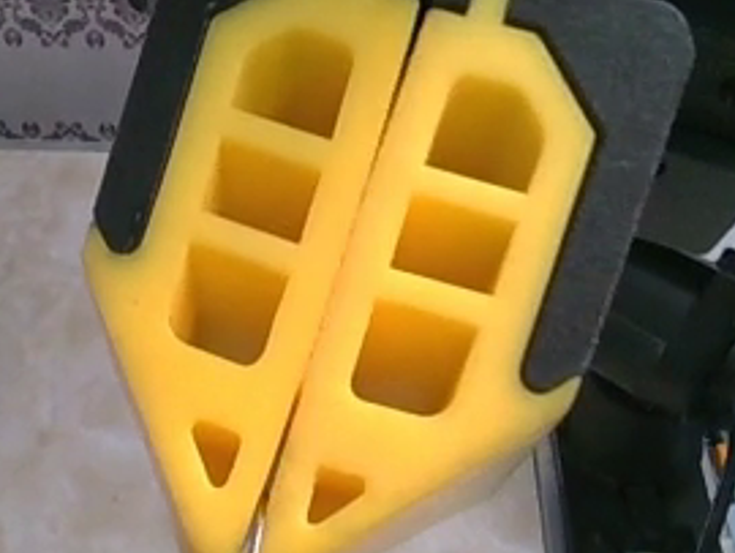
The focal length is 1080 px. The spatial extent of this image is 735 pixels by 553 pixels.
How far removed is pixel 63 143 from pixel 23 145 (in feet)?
0.114

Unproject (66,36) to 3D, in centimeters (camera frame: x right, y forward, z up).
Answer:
(-21.5, 75.5, 17.1)

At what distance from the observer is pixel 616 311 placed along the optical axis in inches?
17.96

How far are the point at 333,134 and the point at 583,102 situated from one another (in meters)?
0.025

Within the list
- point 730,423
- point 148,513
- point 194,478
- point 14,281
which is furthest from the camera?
point 14,281

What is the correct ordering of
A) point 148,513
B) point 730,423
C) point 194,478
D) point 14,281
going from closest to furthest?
1. point 194,478
2. point 730,423
3. point 148,513
4. point 14,281

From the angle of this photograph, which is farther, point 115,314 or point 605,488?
point 605,488

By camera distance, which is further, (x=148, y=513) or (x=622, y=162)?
(x=148, y=513)

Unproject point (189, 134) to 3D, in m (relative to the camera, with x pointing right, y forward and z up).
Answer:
(-0.018, 0.110, 0.014)

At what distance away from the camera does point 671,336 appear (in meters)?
0.446

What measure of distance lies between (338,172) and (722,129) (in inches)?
2.67

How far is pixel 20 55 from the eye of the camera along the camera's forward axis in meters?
0.766

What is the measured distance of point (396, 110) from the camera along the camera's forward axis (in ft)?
0.360

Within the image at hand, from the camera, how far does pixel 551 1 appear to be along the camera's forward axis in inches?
4.36

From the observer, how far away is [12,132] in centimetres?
80.9

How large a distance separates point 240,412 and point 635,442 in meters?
0.423

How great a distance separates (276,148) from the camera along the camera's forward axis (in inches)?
4.30

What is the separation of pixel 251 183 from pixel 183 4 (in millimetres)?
20

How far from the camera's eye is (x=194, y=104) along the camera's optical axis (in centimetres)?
11.0

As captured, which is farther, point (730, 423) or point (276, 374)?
point (730, 423)

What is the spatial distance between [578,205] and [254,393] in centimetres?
3.7

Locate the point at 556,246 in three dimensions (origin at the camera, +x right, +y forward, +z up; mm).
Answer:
(18, 108, 3)

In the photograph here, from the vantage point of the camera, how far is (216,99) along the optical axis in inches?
4.34
